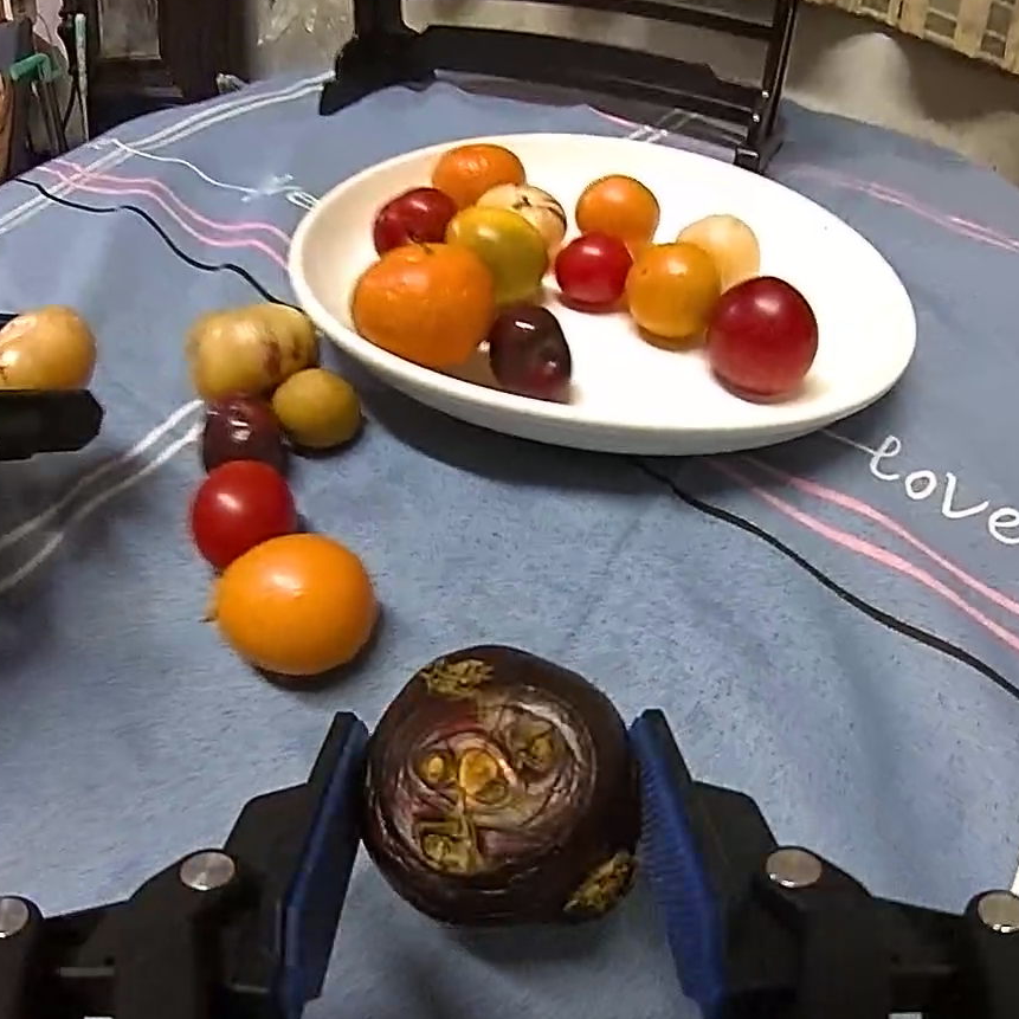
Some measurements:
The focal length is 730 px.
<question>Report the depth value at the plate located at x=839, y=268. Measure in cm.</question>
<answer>About 28.8 cm.</answer>
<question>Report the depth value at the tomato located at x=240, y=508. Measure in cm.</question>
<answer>About 18.5 cm.</answer>
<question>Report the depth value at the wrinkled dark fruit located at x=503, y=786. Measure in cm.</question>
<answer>About 9.9 cm.</answer>
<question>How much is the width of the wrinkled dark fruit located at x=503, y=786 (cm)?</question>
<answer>roughly 4.0 cm</answer>
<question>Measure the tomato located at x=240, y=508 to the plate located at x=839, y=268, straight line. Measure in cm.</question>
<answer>Approximately 27.1 cm.</answer>
